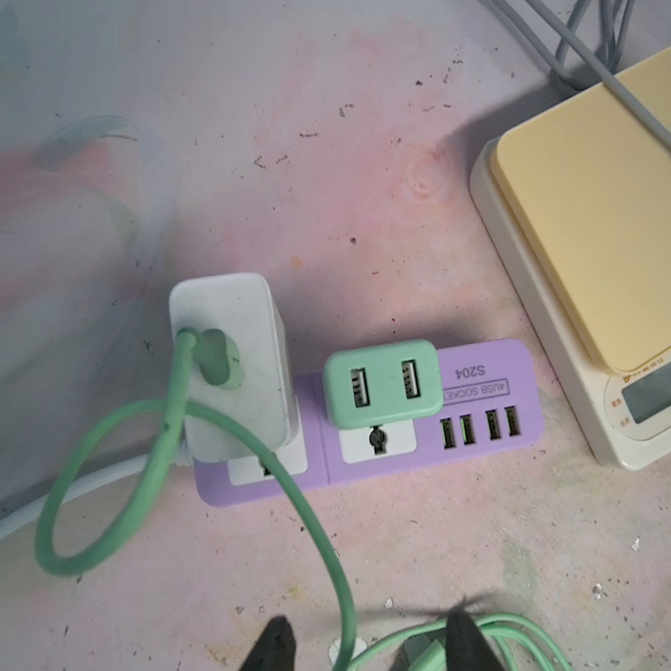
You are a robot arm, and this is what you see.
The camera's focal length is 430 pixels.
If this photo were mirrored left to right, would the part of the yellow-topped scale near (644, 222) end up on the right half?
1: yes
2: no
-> 2: no
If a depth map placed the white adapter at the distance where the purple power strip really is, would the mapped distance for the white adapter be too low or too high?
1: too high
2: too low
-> 1: too high
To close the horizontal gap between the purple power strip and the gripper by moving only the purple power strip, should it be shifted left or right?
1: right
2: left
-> 2: left
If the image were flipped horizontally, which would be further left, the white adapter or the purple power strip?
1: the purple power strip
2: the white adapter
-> 1: the purple power strip
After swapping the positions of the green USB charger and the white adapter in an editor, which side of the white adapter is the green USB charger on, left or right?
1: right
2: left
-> 2: left
